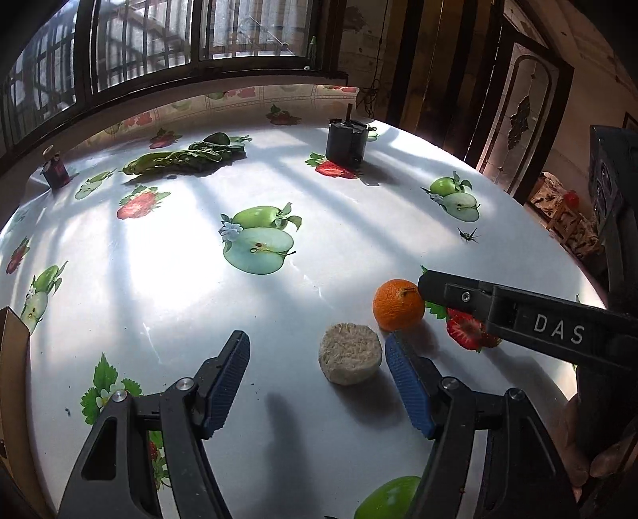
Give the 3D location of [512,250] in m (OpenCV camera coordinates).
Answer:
(0.239, -0.022, 0.231)

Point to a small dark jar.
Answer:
(56, 173)

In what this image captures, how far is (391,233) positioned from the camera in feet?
0.764

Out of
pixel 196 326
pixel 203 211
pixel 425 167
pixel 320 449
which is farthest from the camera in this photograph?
pixel 425 167

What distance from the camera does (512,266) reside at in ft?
0.720

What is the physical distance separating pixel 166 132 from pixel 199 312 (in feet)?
1.565

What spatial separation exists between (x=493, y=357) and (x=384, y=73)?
4.886 feet

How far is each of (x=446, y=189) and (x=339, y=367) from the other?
12.04 inches

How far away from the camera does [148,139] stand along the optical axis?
384 millimetres

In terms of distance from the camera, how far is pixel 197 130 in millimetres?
417

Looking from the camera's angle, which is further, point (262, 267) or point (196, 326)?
point (262, 267)

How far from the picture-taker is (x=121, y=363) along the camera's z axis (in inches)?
4.56

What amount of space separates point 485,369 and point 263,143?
0.426 m

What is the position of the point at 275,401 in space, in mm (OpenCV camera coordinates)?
(-24, 74, 121)

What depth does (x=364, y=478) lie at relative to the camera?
0.094 meters

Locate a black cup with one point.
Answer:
(346,140)

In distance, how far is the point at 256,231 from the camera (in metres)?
0.215

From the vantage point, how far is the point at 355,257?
204 millimetres

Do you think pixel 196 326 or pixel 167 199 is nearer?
pixel 196 326
